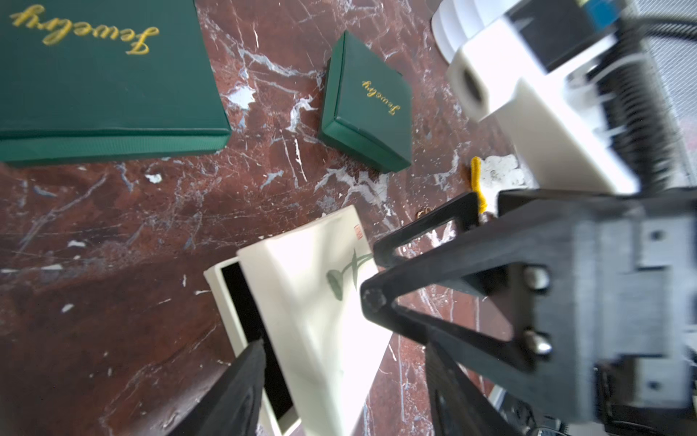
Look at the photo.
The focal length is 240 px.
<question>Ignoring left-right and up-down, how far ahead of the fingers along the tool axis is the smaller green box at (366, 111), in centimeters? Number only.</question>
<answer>14.7</answer>
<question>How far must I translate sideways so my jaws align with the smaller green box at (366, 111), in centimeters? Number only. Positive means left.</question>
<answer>-1.6</answer>
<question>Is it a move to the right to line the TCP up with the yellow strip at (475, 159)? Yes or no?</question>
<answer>yes</answer>
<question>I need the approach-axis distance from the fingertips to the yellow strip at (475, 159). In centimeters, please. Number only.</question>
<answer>29.6</answer>
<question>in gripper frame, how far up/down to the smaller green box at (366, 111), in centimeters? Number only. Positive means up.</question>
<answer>7.0</answer>
